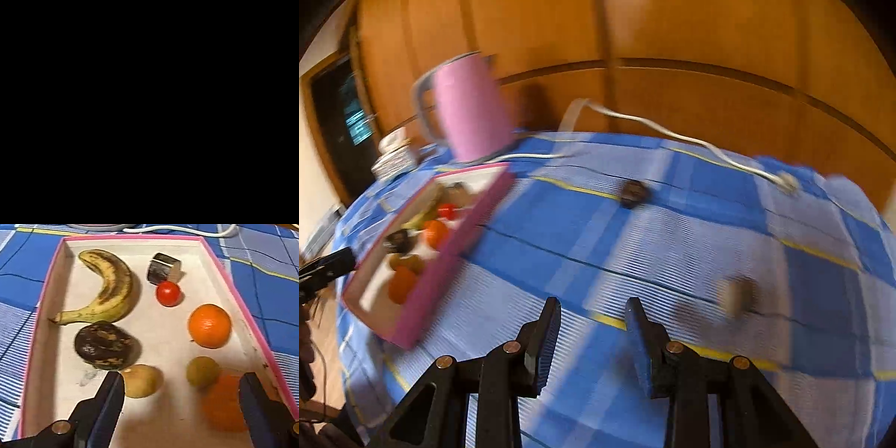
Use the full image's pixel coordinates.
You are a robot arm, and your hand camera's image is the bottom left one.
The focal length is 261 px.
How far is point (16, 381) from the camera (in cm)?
17.6
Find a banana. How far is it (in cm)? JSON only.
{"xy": [111, 289], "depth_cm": 24.3}
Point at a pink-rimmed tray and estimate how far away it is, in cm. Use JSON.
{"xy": [43, 310], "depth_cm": 21.1}
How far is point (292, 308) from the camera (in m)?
0.318
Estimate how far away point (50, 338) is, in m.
0.210
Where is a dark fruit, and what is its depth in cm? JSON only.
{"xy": [104, 346], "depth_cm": 18.3}
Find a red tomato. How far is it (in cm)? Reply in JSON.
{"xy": [169, 294], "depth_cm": 25.9}
